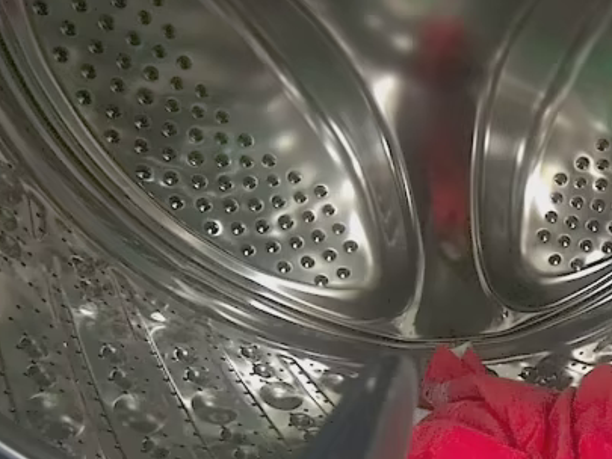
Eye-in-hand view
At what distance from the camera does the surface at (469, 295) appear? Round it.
49 centimetres
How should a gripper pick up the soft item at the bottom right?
Pinch a raised fold of the fabric and lift it gently clear of the metal.
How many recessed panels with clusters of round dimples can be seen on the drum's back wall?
Two panels
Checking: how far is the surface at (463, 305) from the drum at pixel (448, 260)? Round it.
3 centimetres
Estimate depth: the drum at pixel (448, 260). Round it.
49 centimetres
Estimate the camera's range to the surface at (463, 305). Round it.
49 centimetres
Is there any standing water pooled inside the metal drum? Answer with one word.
No
